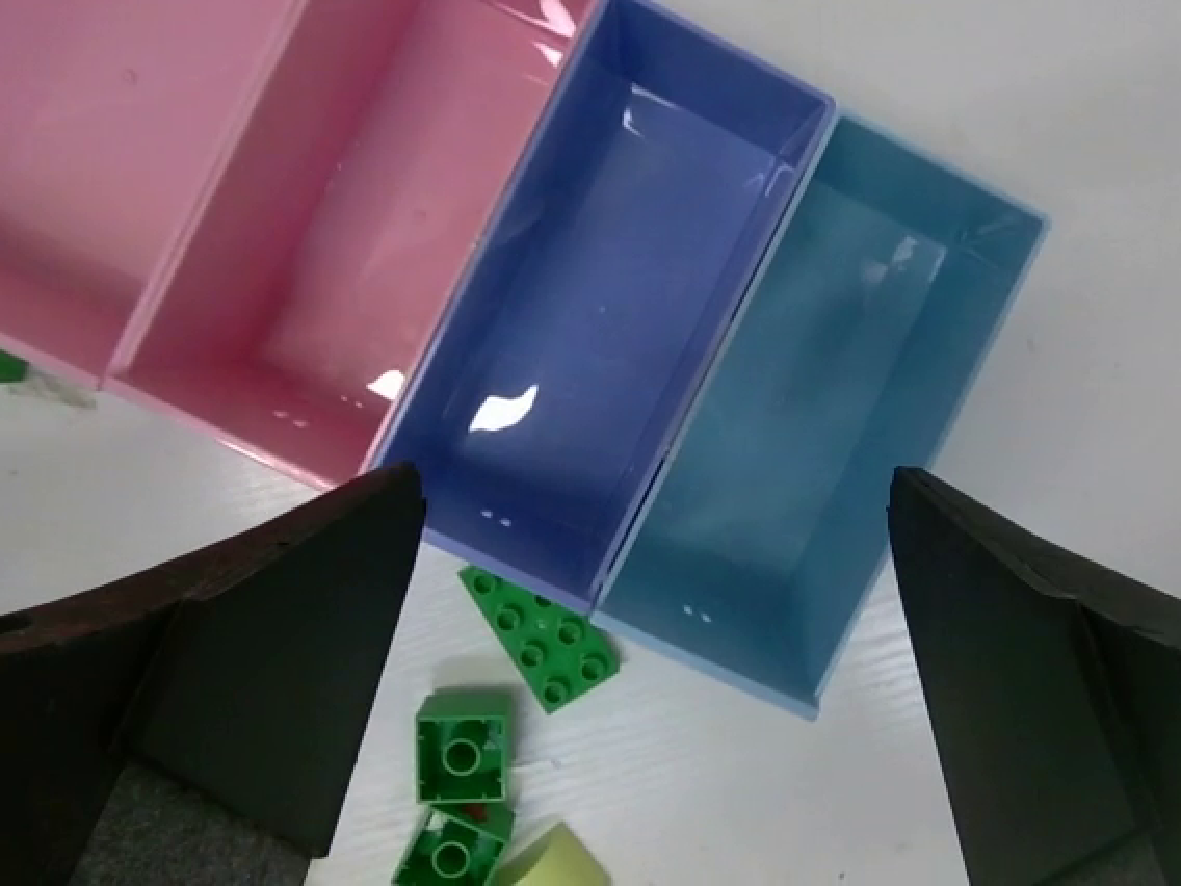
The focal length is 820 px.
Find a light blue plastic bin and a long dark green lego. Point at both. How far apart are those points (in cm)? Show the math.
Light blue plastic bin: at (880, 298), depth ≈ 31.0 cm
Long dark green lego: at (464, 728), depth ≈ 29.0 cm
Offset in the image plane ≈ 21.8 cm
Depth offset = 31.0 - 29.0 = 2.0 cm
Distance = √(offset in the image plane² + depth offset²) = √(21.8² + 2.0²) = 21.9 cm
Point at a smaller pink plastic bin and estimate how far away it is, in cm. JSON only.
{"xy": [294, 308], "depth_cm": 29.3}
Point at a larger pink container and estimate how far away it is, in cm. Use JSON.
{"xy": [271, 117], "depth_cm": 23.4}
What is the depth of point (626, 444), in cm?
30.4
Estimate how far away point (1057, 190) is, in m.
0.318
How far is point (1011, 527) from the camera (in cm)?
11.1
